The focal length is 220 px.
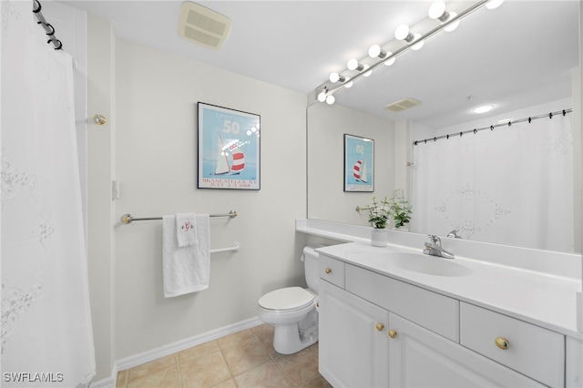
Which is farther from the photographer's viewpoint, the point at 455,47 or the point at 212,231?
the point at 212,231

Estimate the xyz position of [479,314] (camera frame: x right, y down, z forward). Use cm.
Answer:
(57, 37, 66)

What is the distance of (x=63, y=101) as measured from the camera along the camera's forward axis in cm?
89

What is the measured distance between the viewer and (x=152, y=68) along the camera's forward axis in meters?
1.55

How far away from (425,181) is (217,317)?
6.11 ft

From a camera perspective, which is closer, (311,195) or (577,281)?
(577,281)

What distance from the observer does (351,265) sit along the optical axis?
110cm

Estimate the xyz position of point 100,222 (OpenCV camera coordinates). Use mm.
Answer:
(-1119, 168, 1280)

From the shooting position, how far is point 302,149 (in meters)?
2.22

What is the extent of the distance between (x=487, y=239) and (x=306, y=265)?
4.12ft

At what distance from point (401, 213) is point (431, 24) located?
3.71ft

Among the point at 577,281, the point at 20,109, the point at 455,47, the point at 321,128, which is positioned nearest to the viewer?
the point at 20,109

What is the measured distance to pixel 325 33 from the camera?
4.58 feet

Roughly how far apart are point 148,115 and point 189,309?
146 cm

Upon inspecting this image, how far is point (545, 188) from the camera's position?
0.96m

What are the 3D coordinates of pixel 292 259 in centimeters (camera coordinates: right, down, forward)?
(1, 65, 217)

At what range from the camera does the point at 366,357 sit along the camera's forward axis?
3.29 ft

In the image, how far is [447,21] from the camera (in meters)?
1.17

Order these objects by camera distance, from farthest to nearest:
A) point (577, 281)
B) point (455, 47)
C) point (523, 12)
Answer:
point (455, 47) → point (523, 12) → point (577, 281)

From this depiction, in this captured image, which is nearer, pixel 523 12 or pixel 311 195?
pixel 523 12

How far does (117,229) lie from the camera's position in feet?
4.69

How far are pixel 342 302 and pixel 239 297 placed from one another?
1.08 meters

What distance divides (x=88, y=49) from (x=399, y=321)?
83.8 inches
